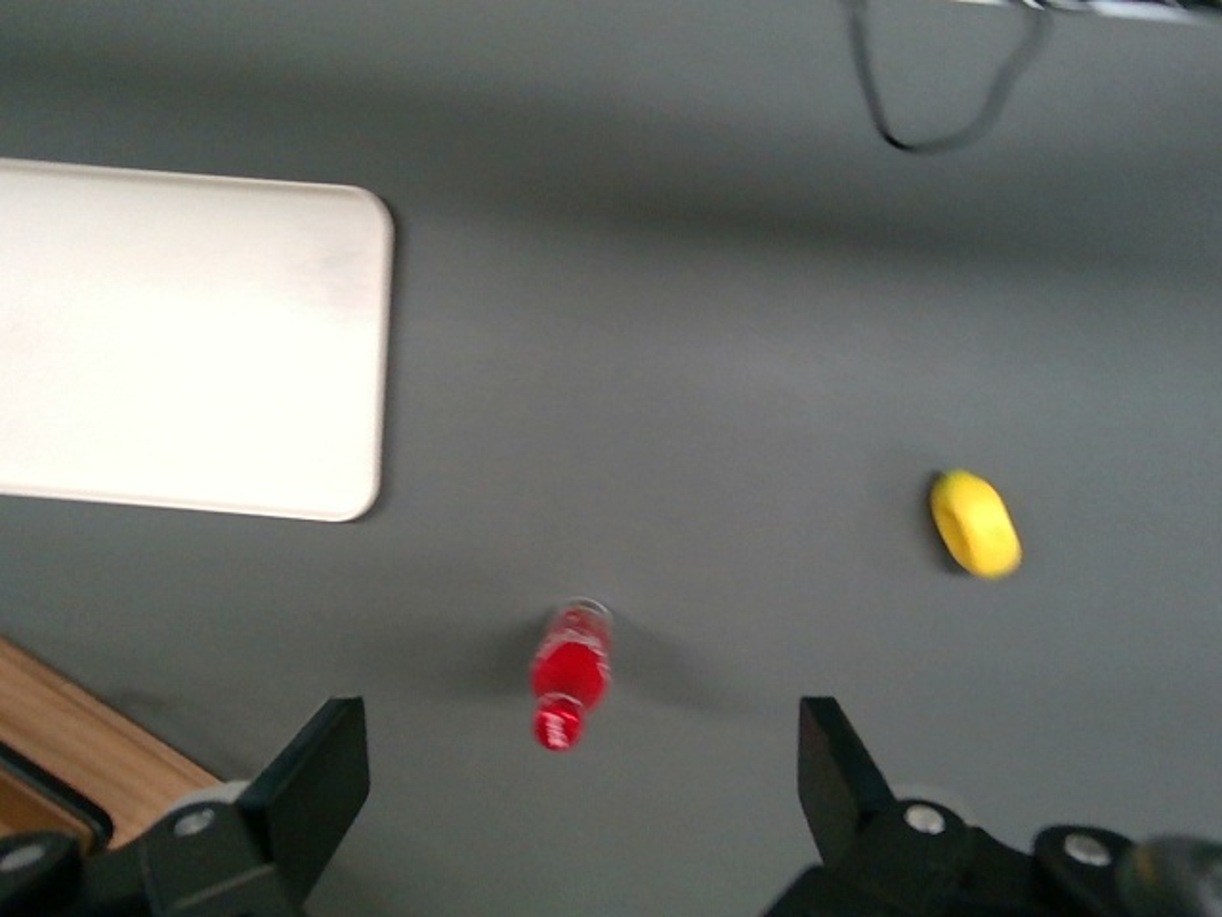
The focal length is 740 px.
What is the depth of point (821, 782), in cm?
11.9
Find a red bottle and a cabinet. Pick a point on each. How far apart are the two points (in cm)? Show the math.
Red bottle: pixel (569, 675), depth ~ 47.8 cm
Cabinet: pixel (84, 747), depth ~ 59.1 cm
Difference in the image plane ~ 41.3 cm
Depth difference = 59.1 - 47.8 = 11.3 cm
Straight-line distance = sqrt(difference in the image plane**2 + depth difference**2) = sqrt(41.3**2 + 11.3**2) = 42.8 cm
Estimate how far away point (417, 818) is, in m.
0.640
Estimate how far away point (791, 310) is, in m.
0.593
